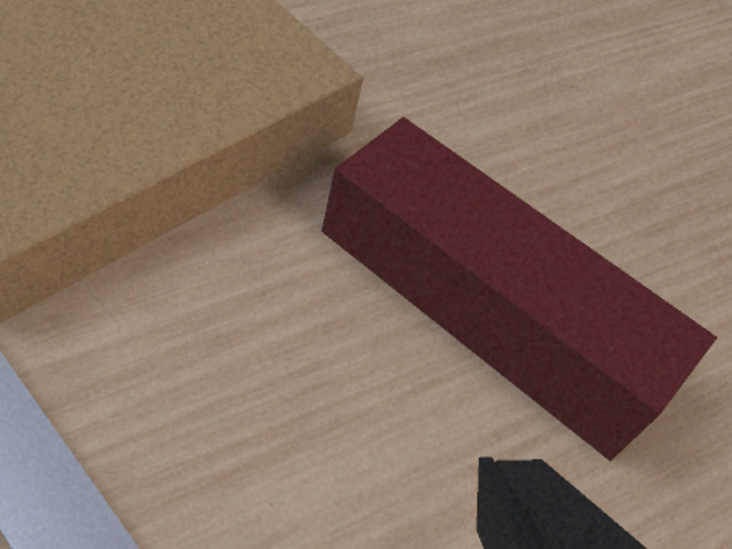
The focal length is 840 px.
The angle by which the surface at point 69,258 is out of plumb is 0°.
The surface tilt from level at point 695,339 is 0°.
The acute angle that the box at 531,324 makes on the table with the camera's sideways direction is 40°.
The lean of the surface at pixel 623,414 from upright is 0°.
